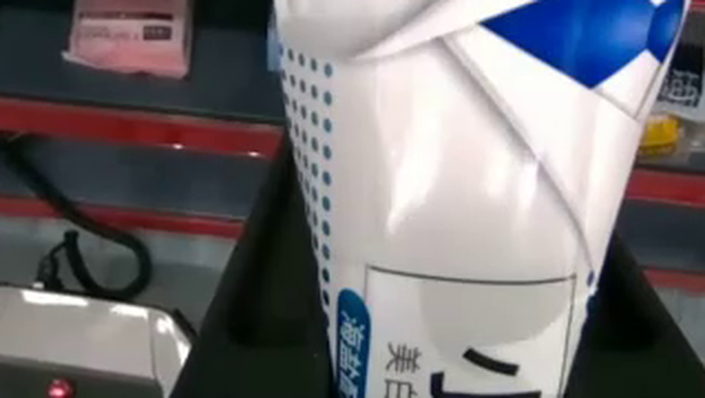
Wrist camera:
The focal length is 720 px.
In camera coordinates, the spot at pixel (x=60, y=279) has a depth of 107.5 cm.
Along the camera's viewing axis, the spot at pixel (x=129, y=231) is 119.2 cm out.
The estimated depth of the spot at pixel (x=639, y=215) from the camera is 116.6 cm.
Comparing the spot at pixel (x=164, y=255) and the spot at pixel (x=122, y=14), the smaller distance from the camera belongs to the spot at pixel (x=122, y=14).
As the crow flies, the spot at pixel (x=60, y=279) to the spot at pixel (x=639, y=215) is 90.5 cm.
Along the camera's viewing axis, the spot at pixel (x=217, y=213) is 114.8 cm out.
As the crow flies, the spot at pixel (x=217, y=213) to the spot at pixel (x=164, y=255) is 13.2 cm.
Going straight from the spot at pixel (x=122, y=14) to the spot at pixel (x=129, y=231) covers 55.9 cm.
